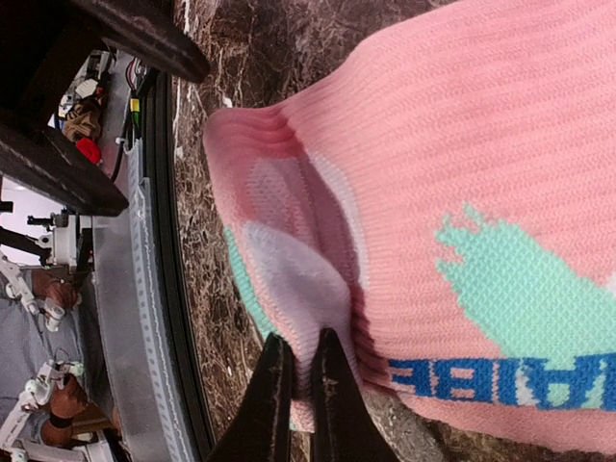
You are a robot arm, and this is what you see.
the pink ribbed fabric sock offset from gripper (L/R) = right by 26 mm
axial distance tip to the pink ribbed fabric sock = 14 mm
